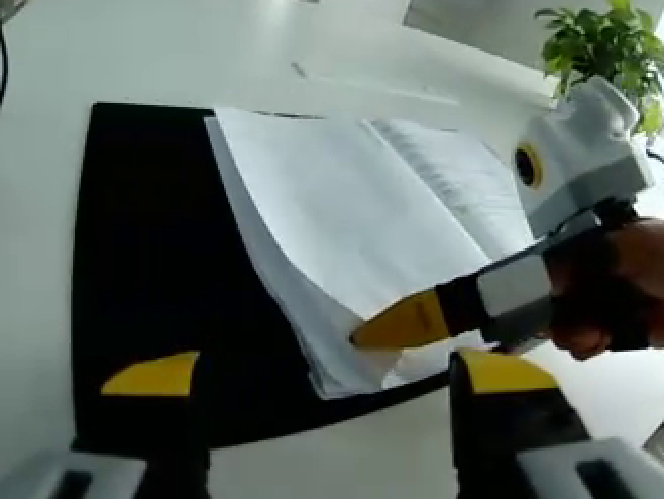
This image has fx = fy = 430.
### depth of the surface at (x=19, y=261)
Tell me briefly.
20.1 cm or so.

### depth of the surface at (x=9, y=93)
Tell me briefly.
30.5 cm or so.

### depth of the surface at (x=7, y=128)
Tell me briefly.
27.2 cm or so.

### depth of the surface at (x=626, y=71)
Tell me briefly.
68.7 cm or so.

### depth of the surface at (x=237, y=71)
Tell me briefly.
49.3 cm or so.

